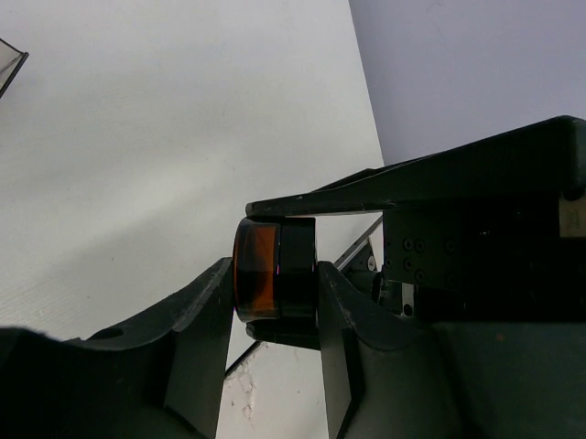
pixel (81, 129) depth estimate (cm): 31.7
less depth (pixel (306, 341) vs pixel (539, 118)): pixel (306, 341)
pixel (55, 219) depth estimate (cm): 30.2
